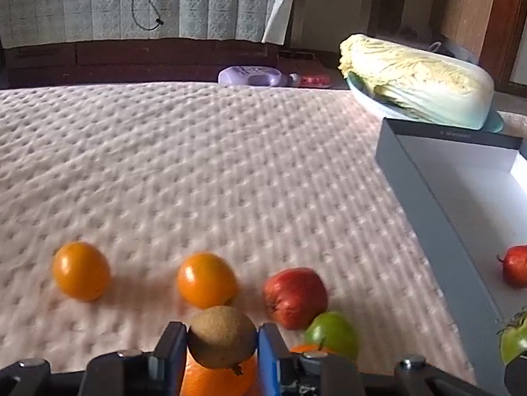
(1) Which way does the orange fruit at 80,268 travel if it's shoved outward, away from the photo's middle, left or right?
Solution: left
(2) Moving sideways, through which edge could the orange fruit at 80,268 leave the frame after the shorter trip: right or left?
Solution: left
